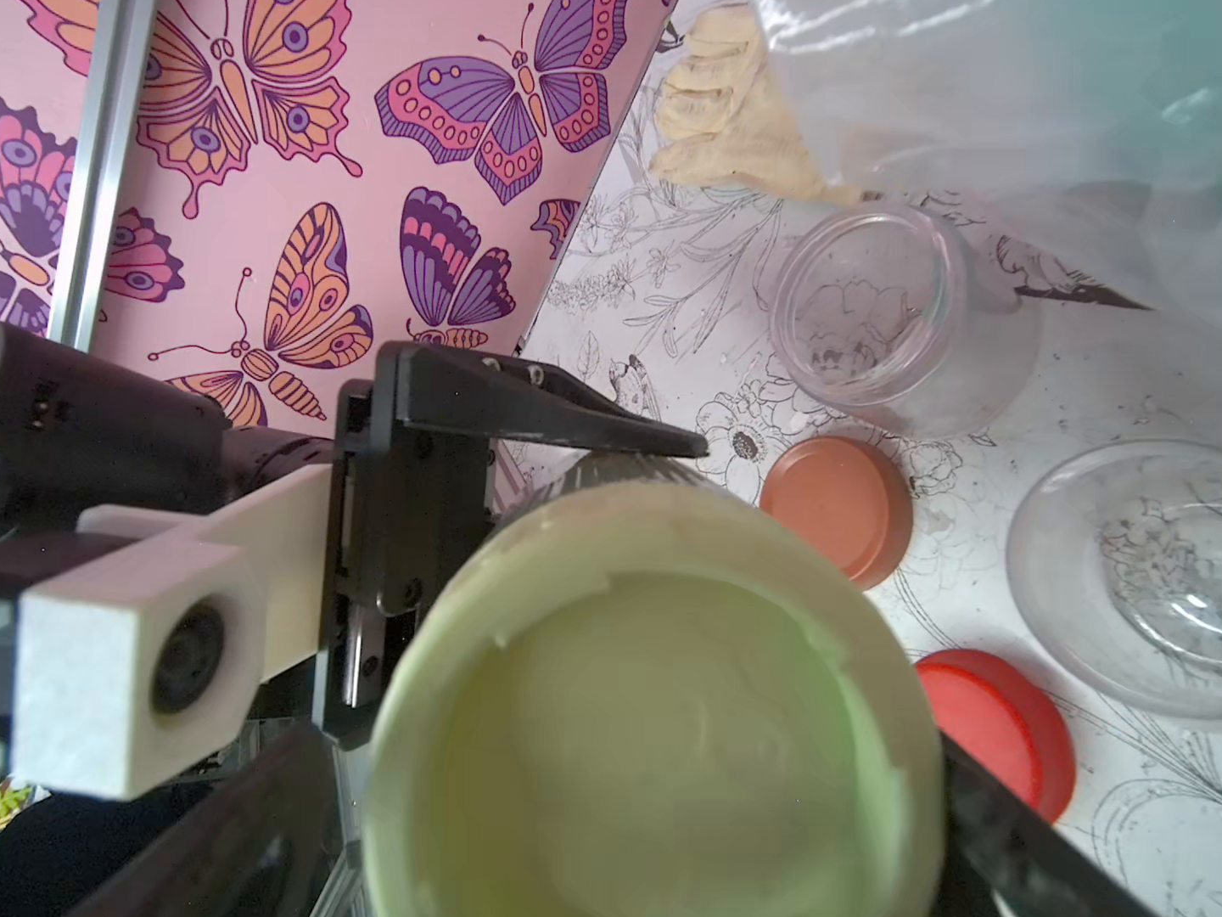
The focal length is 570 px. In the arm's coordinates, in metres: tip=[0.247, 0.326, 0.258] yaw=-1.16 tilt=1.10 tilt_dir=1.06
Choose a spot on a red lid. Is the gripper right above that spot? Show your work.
Red lid: at (994, 712)
Where the gripper would land: (608, 756)
Offset right in the picture: about -0.014 m (measured parallel to the ground, though from here the point appears right of the landing spot)
Offset up in the picture: about -0.007 m (measured parallel to the ground, though from here the point appears above the landing spot)
Picture right, in the arm's axes = (cos(yaw), sin(yaw)) = (cos(-1.16), sin(-1.16)) = (0.399, -0.917)
Picture up, in the arm's axes = (-sin(yaw), cos(yaw)) = (0.917, 0.399)
Move = offset right * picture right + offset up * picture up = -0.014 * (0.399, -0.917) + (-0.007) * (0.917, 0.399) = (-0.012, 0.010) m
Target = tip + move = (0.247, 0.326) + (-0.012, 0.010) = (0.235, 0.336) m
Length of the move = sqrt((-0.012)^2 + 0.010^2) = 0.016 m
Lined up (within 0.02 m)? 0.016 < 0.02, so yes
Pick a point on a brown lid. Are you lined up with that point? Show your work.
Brown lid: at (836, 490)
Where the gripper would land: (608, 756)
Offset right in the picture: about -0.075 m (measured parallel to the ground, though from here the point appears right of the landing spot)
Offset up in the picture: about 0.093 m
Picture right, in the arm's axes = (cos(yaw), sin(yaw)) = (cos(-1.16), sin(-1.16)) = (0.399, -0.917)
Picture up, in the arm's axes = (-sin(yaw), cos(yaw)) = (0.917, 0.399)
Move = offset right * picture right + offset up * picture up = -0.075 * (0.399, -0.917) + 0.093 * (0.917, 0.399) = (0.055, 0.106) m
Target = tip + move = (0.247, 0.326) + (0.055, 0.106) = (0.302, 0.432) m
Length of the move = sqrt(0.055^2 + 0.106^2) = 0.119 m
Lined up (within 0.02 m)? 0.119 >= 0.02, so no
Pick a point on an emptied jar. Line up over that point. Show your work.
Emptied jar: at (904, 338)
Where the gripper would land: (608, 756)
Offset right in the picture: about 0.003 m
Offset up in the picture: about 0.121 m
Picture right, in the arm's axes = (cos(yaw), sin(yaw)) = (cos(-1.16), sin(-1.16)) = (0.399, -0.917)
Picture up, in the arm's axes = (-sin(yaw), cos(yaw)) = (0.917, 0.399)
Move = offset right * picture right + offset up * picture up = 0.003 * (0.399, -0.917) + 0.121 * (0.917, 0.399) = (0.112, 0.046) m
Target = tip + move = (0.247, 0.326) + (0.112, 0.046) = (0.359, 0.372) m
Length of the move = sqrt(0.112^2 + 0.046^2) = 0.121 m
Lined up already (within 0.02 m)? 0.121 >= 0.02, so no
